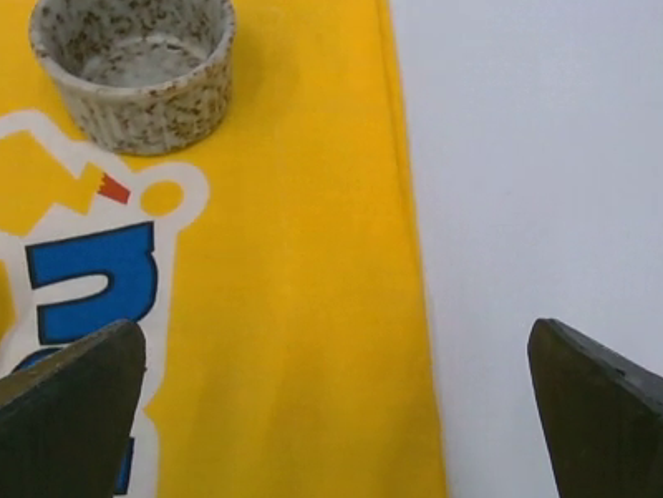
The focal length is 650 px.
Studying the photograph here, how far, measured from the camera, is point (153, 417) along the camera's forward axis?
20.1cm

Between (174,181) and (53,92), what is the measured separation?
0.068m

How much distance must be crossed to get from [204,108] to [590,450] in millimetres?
182

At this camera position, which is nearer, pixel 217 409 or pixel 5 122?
pixel 217 409

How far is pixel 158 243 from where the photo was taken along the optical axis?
23.4 cm

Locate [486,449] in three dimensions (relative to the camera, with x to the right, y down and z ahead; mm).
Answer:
(49, 64, 205)

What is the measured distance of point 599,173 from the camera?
0.267 metres

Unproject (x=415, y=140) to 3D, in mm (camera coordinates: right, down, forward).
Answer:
(35, -45, 267)

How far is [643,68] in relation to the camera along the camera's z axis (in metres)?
0.302

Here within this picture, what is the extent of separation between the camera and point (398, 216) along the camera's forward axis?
247mm

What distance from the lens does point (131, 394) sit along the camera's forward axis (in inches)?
5.61

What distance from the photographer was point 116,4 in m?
0.260

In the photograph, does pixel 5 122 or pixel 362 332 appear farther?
pixel 5 122

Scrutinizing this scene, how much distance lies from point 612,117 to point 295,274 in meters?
0.163

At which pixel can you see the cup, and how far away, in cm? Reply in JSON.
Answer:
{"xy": [133, 52], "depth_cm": 27.3}

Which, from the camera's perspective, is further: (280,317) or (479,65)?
(479,65)

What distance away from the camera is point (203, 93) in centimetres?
23.6

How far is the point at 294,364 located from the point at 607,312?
11.6 centimetres
